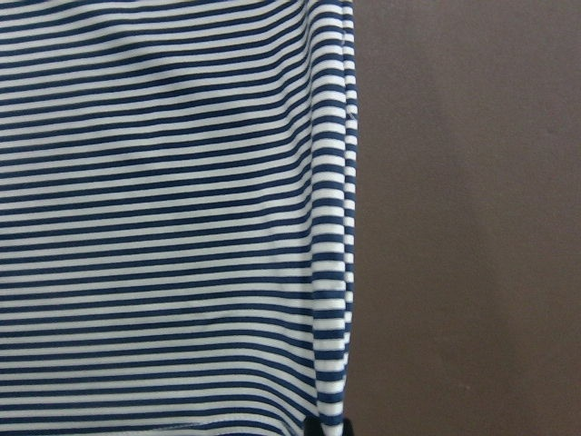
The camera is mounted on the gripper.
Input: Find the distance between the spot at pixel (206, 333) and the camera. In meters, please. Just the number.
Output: 0.188
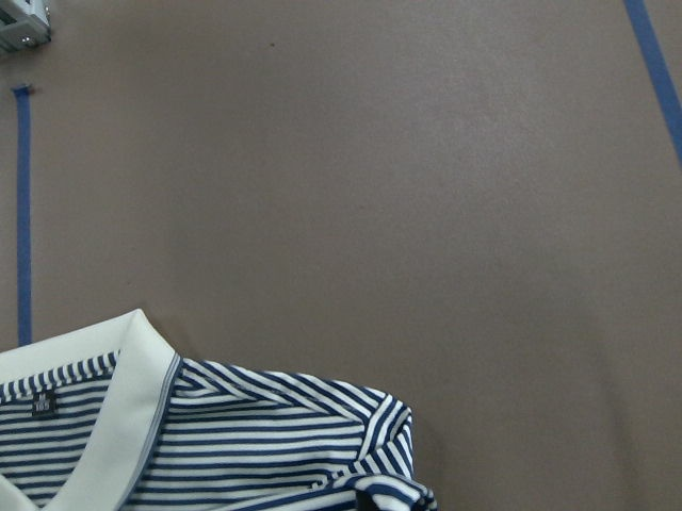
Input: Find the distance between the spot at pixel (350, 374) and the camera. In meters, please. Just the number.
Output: 0.268
